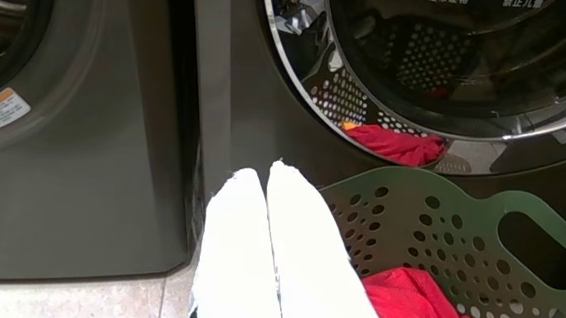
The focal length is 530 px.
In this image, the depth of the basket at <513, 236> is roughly 0.67 m.
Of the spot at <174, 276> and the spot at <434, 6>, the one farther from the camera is the spot at <174, 276>.
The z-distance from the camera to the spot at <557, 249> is 0.62 m.
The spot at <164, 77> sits 0.66 m from the camera.
